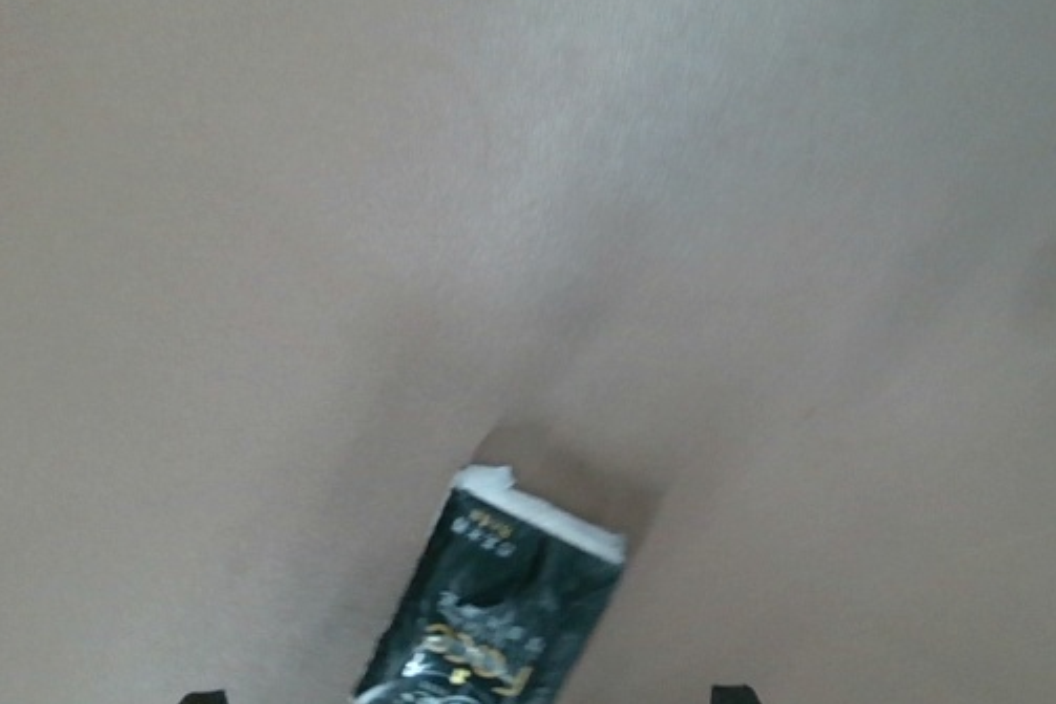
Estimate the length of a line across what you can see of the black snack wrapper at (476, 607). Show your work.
Real size ~ 5.1 cm
Opposite edges: (415, 578), (578, 656)
Size in the image = sqrt((578 - 415)**2 + (656 - 578)**2) = 181 px
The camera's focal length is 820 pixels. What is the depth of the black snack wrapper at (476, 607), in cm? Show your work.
Distance = focal length * real size / size in the image = 820 * 5.1 / 181 = 23.1 cm
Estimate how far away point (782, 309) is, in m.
0.23
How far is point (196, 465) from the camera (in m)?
0.25
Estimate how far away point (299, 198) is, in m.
0.23
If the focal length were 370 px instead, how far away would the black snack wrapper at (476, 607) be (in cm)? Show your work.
Distance = focal length * real size / size in the image = 370 * 5.1 / 181 = 10.4 cm
